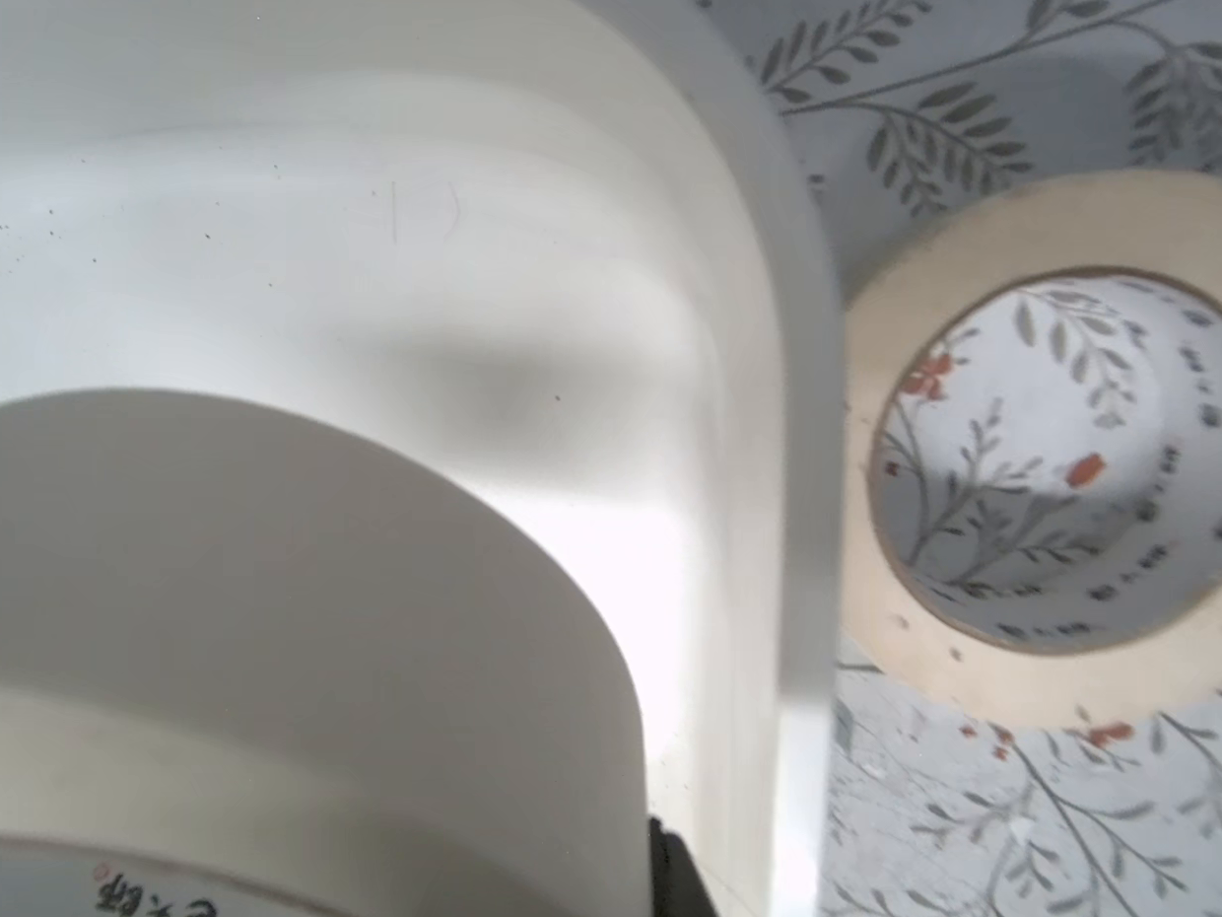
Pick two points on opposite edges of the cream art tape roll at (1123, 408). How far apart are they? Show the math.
Real span ≈ 11.1 cm
Opposite edges: (1119, 173), (1119, 719)
Apparent span = 719 − 173 = 546 px
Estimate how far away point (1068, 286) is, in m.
0.167
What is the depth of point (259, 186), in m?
0.202
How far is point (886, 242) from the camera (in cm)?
17.4
